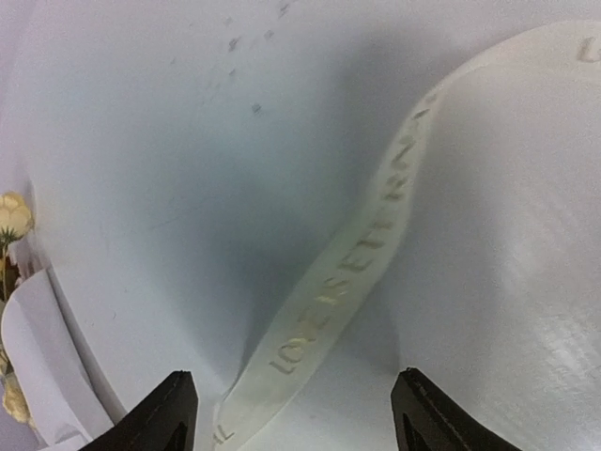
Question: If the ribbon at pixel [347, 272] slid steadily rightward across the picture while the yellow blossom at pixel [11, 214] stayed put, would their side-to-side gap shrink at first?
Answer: no

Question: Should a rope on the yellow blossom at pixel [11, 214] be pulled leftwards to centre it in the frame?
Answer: no

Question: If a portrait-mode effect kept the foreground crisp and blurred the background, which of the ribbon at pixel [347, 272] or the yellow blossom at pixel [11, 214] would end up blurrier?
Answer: the yellow blossom

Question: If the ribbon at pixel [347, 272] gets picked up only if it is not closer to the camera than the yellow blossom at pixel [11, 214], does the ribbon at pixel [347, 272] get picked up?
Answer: no

